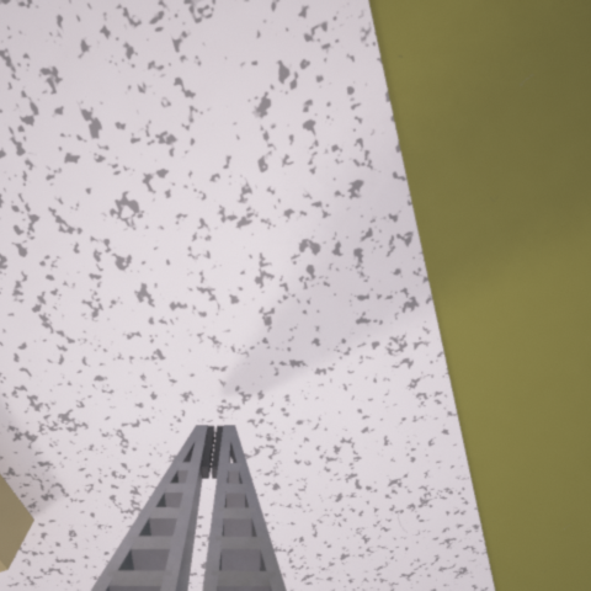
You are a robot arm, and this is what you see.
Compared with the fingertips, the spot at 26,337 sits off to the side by 0.07 m left.
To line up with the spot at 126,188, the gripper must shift left.
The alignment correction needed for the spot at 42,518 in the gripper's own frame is 0.08 m left and 0.06 m down.
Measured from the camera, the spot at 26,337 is 0.14 m away.
